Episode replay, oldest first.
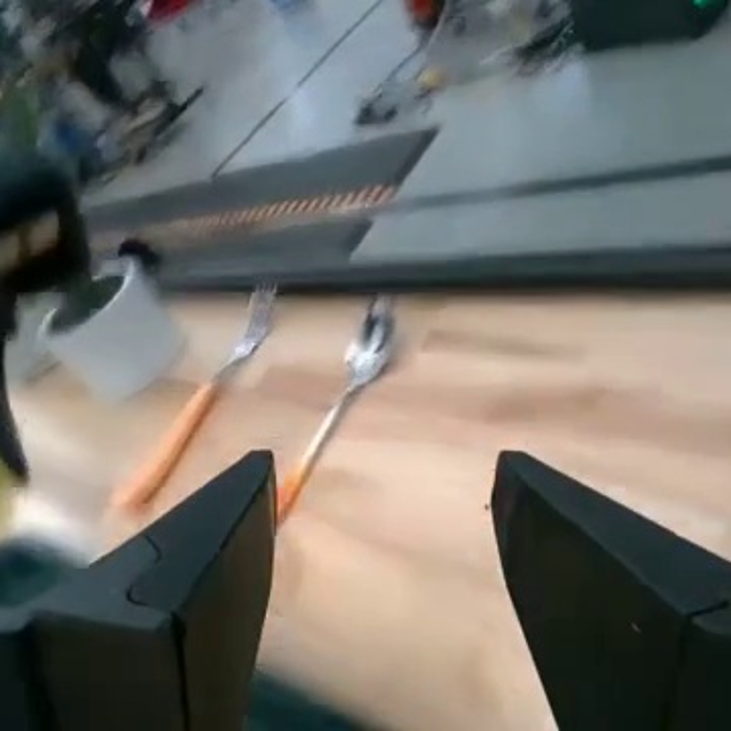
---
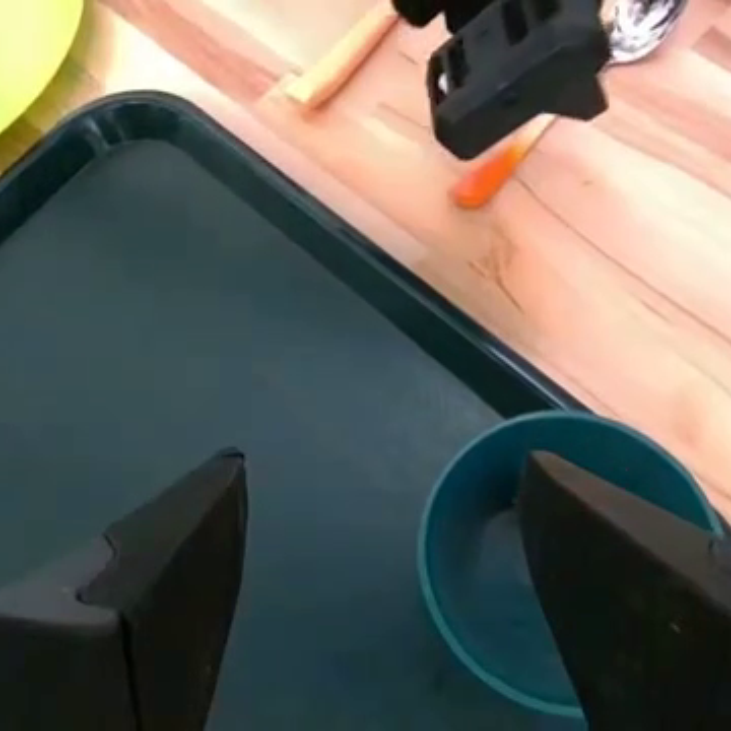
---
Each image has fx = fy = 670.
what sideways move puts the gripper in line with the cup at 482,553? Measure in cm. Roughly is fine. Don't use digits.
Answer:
five centimetres right
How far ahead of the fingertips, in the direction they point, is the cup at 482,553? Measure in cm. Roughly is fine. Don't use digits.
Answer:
thirteen centimetres
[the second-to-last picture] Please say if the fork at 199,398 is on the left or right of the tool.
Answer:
left
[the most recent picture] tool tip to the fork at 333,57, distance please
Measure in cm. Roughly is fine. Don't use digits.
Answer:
thirty-six centimetres
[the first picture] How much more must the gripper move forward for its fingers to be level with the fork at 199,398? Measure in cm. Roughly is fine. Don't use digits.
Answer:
thirty-five centimetres
